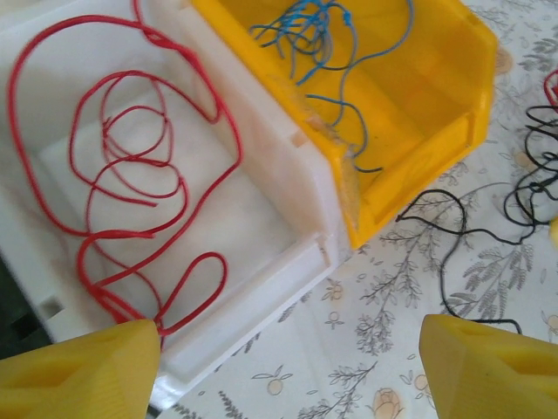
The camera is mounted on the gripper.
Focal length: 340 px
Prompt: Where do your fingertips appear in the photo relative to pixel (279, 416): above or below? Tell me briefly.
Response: In the photo, the fingertips are above pixel (279, 416).

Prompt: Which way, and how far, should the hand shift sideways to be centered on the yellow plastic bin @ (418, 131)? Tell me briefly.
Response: Approximately 3.7 inches right.

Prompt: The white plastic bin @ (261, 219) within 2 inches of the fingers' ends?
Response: no

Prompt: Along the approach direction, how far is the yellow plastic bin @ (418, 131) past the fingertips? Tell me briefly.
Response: 6.8 inches ahead.

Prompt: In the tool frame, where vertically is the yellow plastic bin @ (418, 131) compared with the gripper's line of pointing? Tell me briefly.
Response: Just 0.7 inches up.

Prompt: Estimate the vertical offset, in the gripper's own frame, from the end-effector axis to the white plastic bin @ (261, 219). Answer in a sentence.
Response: It's 1.1 inches down in the gripper's frame.

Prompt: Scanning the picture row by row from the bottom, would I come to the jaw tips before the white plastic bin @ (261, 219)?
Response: Yes.

